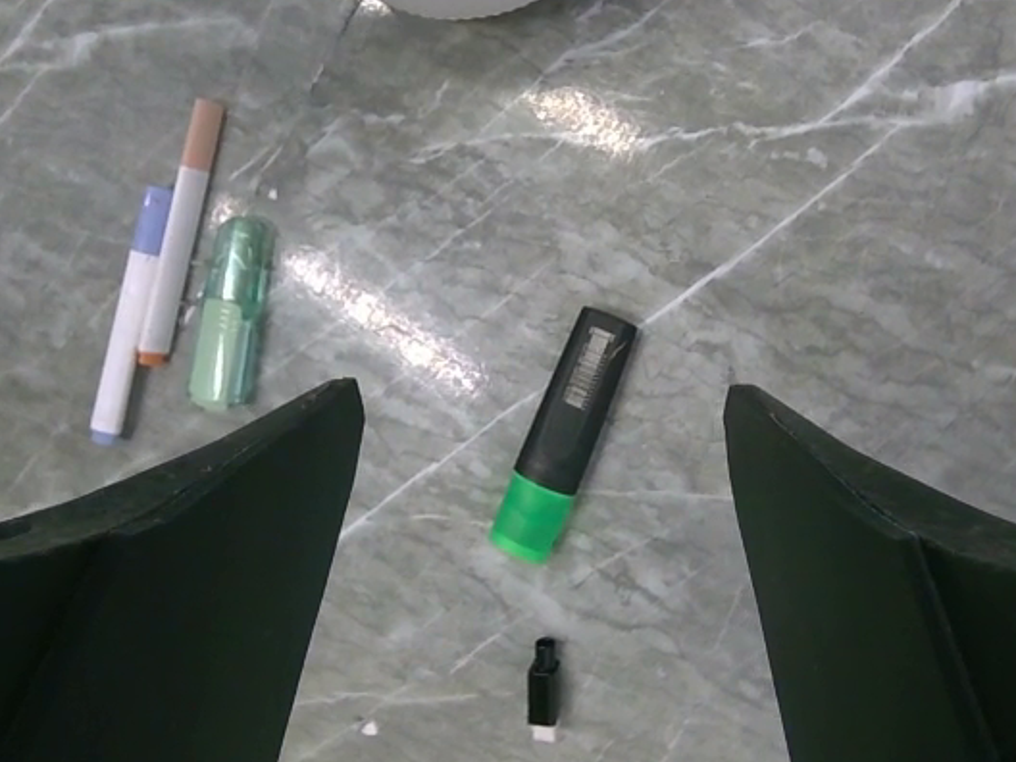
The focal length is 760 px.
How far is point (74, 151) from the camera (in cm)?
35.4
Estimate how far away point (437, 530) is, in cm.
32.9
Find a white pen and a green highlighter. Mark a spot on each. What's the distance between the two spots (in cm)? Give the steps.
White pen: pixel (206, 116), depth: about 33.1 cm
Green highlighter: pixel (235, 289), depth: about 32.9 cm
Difference across the image: about 7.7 cm
Depth difference = 33.1 - 32.9 = 0.2 cm
Distance = sqrt(difference across the image^2 + depth difference^2) = sqrt(7.7^2 + 0.2^2) = 7.7 cm
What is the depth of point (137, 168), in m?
0.348
